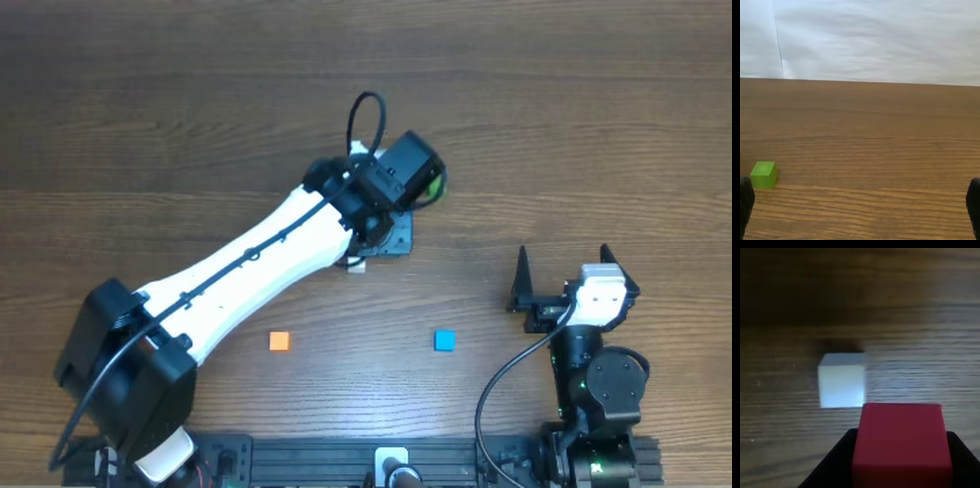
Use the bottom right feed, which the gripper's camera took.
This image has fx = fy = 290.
the white cube seen at (x=841, y=380) aperture needed	2.6 cm
viewer distance to the white cube seen at (x=841, y=380)	16.0 cm
